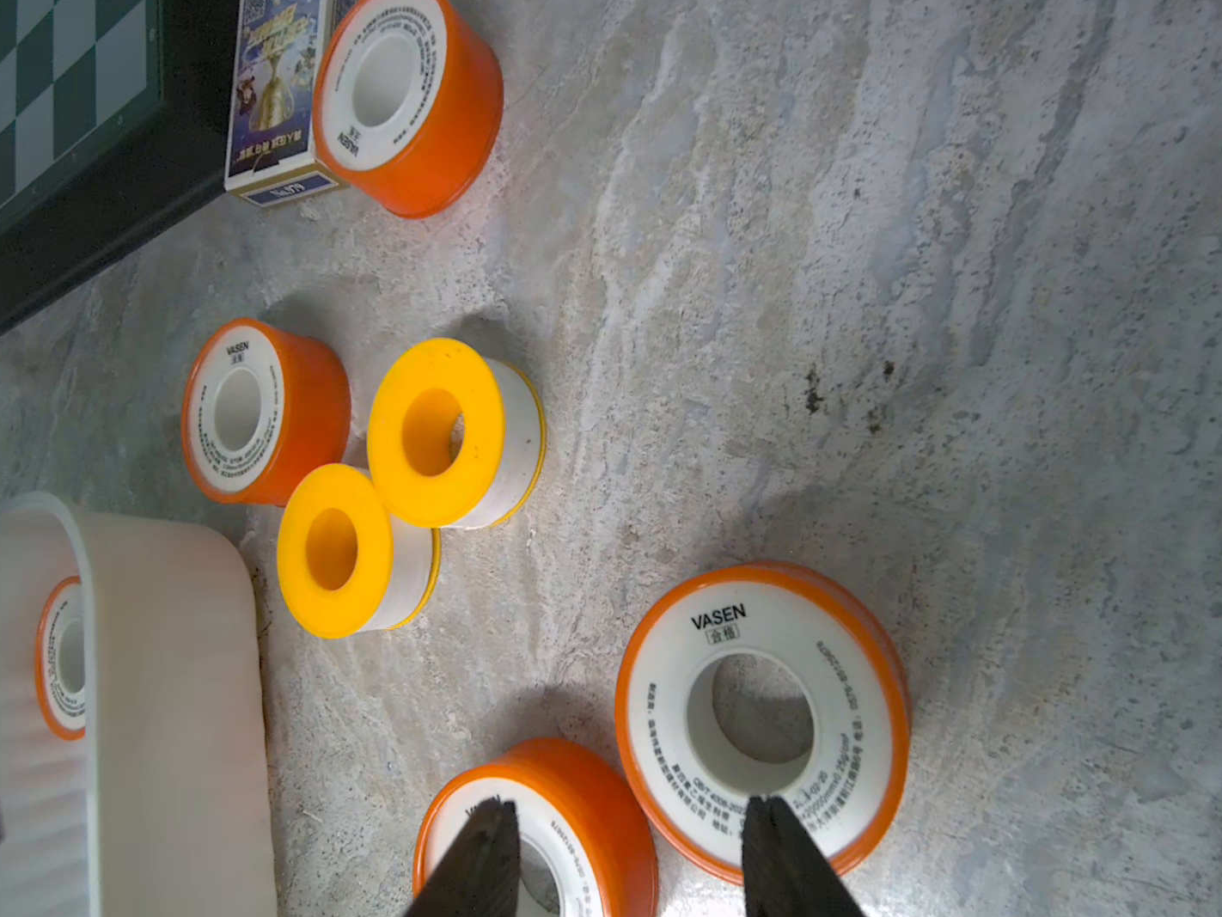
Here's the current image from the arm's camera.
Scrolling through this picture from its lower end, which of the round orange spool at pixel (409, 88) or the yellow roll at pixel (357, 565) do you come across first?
the yellow roll

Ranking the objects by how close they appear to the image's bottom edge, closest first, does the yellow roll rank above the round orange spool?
yes

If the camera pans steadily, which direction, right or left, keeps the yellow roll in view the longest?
left

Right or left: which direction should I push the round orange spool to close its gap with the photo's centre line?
right

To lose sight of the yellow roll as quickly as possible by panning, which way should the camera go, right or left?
right

